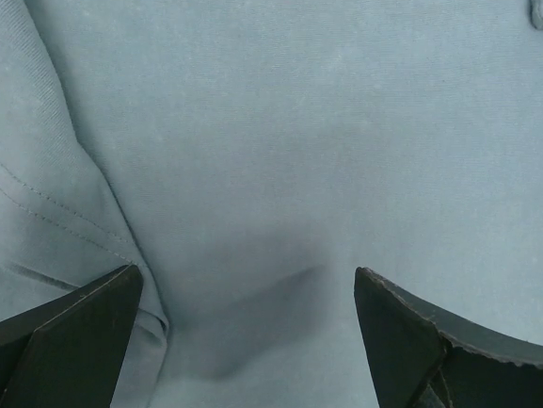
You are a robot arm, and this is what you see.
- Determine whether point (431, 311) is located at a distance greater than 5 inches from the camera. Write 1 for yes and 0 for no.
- 0
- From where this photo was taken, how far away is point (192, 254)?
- around 6.2 inches
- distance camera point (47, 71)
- around 5.0 inches
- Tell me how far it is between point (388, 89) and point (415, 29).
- around 1.3 inches
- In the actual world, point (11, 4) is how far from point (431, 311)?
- around 6.4 inches
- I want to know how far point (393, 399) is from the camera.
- around 4.1 inches
